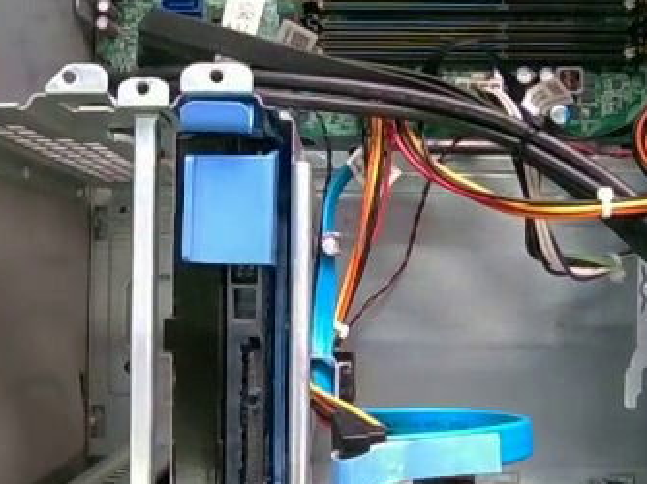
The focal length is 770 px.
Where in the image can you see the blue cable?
(442,448)

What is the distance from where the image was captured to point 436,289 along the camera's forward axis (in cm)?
33.8

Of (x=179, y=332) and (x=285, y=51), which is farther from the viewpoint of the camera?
(x=285, y=51)

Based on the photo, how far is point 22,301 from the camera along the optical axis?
0.263m

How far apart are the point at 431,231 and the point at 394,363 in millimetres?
60

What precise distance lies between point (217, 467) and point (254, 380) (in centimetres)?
2.3

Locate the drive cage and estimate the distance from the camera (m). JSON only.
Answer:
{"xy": [53, 122], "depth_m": 0.209}

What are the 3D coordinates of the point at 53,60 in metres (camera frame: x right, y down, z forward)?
(-0.102, -0.068, 0.292)

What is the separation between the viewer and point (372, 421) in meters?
0.213

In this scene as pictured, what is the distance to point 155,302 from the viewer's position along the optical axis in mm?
189

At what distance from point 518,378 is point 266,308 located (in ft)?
0.593

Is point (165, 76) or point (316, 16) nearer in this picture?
point (165, 76)

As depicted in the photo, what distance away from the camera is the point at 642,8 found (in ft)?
1.040

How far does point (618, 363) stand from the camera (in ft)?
1.096

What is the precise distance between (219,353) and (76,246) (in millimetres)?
157

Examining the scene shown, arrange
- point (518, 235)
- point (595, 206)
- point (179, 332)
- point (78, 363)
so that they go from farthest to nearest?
point (518, 235) → point (78, 363) → point (595, 206) → point (179, 332)

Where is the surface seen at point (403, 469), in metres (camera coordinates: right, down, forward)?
(0.021, 0.059, 0.196)

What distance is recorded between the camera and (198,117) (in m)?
0.182

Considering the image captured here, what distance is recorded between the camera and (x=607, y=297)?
0.336 m

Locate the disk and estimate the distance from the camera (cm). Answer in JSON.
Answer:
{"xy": [227, 392], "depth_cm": 18.6}
